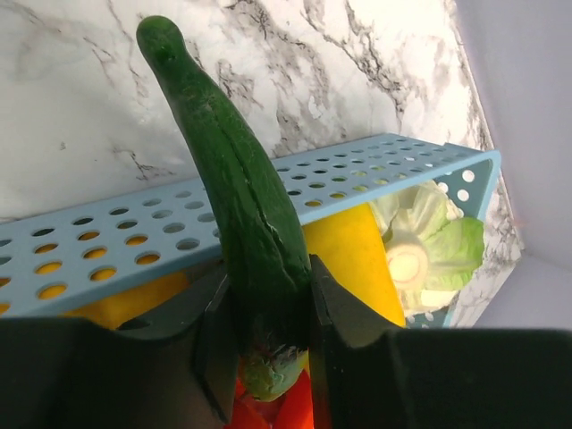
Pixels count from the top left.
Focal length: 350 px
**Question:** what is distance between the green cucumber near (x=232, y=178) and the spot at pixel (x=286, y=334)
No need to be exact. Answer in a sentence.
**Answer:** Between the green cucumber near (x=232, y=178) and the spot at pixel (x=286, y=334), the distance is 5 cm.

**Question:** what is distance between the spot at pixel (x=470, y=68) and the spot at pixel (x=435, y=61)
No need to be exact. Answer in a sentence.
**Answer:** Between the spot at pixel (x=470, y=68) and the spot at pixel (x=435, y=61), the distance is 5 cm.

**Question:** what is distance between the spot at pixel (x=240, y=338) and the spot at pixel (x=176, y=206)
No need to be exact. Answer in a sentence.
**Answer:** Between the spot at pixel (x=240, y=338) and the spot at pixel (x=176, y=206), the distance is 8 cm.

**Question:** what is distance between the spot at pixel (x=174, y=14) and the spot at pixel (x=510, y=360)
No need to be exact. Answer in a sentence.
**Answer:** Between the spot at pixel (x=174, y=14) and the spot at pixel (x=510, y=360), the distance is 18 cm.

